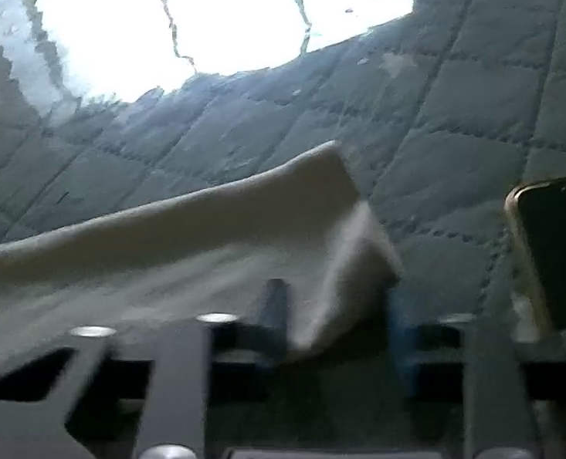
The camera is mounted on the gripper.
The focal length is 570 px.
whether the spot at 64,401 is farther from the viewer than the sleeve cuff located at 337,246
No
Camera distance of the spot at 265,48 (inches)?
About 12.0 in
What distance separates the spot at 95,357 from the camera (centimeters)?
About 8.3 cm
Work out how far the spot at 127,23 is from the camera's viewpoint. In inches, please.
About 15.2 in
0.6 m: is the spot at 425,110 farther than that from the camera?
No
